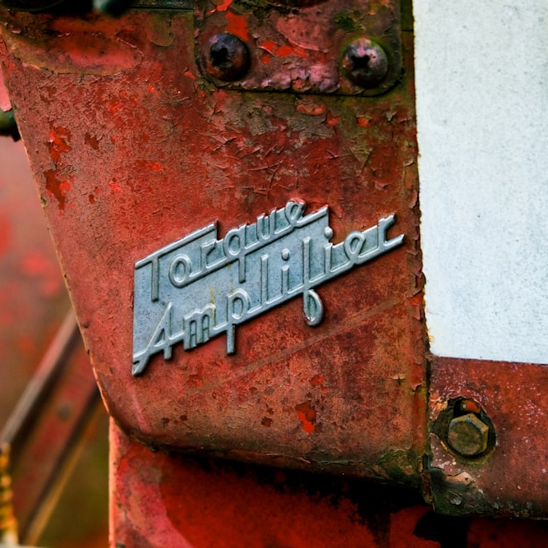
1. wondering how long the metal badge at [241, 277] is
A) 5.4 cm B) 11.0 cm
B
